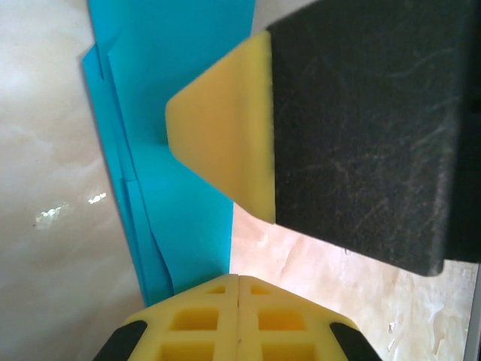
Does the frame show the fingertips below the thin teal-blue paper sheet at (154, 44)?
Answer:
Yes.
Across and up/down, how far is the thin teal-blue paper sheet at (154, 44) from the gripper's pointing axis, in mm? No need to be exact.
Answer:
It's 26 millimetres left and 70 millimetres up in the gripper's frame.
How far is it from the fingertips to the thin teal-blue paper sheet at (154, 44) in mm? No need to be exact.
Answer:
That's about 81 millimetres.
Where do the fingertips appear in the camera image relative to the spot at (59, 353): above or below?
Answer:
The fingertips appear above the spot at (59, 353) in the camera image.
